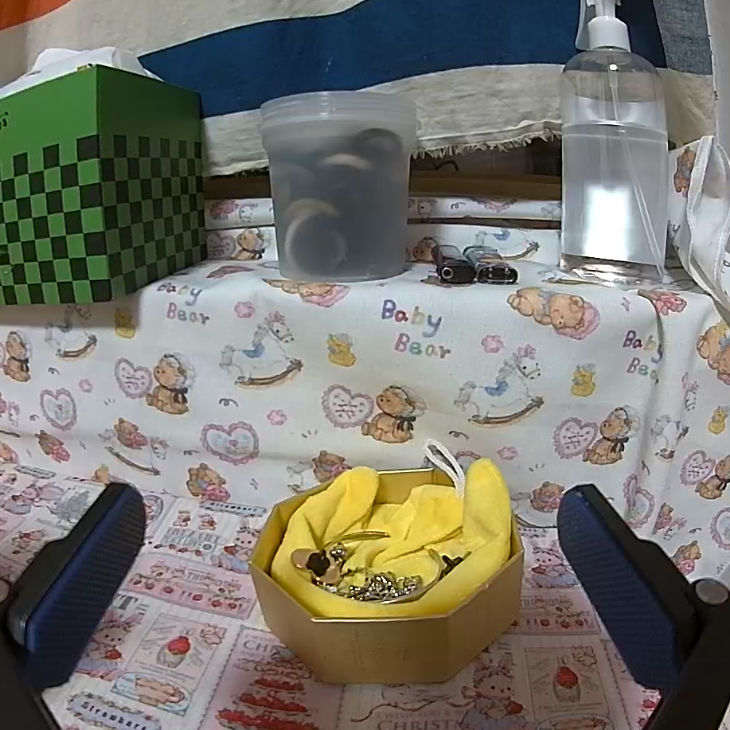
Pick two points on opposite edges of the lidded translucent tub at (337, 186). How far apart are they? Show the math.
Real span ≈ 7.8 cm
Edge pixels: (271, 186), (408, 186)
Span in pixels = 408 - 271 = 137 px
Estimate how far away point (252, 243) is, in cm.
35.9
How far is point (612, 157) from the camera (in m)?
0.249
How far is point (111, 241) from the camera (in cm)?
23.9
